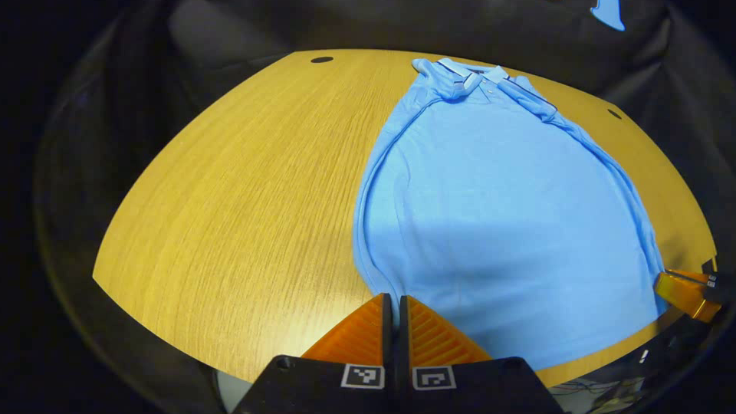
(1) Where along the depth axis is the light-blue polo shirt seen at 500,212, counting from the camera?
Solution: 184 millimeters.
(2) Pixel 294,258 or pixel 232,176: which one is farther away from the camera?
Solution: Pixel 232,176.
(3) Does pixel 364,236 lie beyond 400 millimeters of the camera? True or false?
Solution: False.
